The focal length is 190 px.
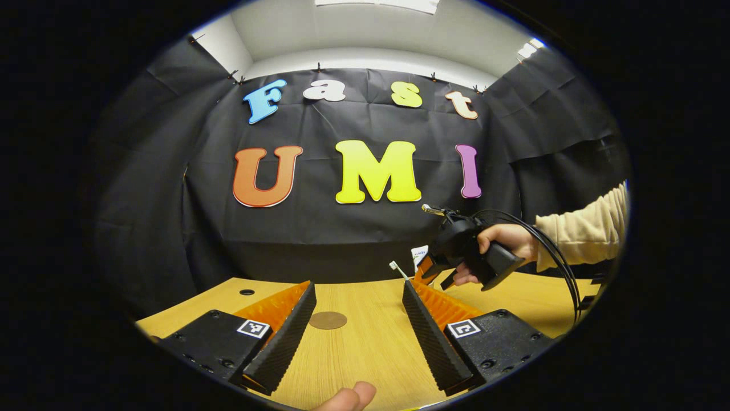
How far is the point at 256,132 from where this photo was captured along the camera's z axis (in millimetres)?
644

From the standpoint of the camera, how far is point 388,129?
2.463 feet

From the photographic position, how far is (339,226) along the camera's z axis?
64.8 cm

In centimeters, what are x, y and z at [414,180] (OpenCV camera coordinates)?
(21.5, -14.1, 72.2)

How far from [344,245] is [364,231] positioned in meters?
0.095

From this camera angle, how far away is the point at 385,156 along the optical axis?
2.351 feet

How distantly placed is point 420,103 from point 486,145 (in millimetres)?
458

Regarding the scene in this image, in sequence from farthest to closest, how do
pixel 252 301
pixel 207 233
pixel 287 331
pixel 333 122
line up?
1. pixel 333 122
2. pixel 207 233
3. pixel 252 301
4. pixel 287 331

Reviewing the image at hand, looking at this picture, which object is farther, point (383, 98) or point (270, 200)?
point (383, 98)

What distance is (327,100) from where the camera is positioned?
73.2 cm

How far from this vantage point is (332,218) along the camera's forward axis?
2.127 ft

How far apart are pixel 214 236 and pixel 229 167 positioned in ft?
1.067

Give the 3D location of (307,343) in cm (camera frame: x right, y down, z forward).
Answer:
(-10.3, 28.8, 24.5)

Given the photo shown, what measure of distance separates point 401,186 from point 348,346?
2.066 ft

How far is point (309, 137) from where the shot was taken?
686mm

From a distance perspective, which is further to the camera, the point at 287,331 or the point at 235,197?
the point at 235,197

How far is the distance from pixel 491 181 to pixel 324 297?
97.1cm

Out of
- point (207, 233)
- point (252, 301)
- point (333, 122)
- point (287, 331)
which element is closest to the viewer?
point (287, 331)

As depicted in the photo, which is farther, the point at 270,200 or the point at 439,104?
the point at 439,104

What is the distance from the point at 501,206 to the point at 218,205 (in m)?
1.330

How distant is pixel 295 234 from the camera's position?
614mm

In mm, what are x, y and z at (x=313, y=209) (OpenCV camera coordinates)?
(-174, -2, 642)

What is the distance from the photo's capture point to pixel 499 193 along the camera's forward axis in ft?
2.554
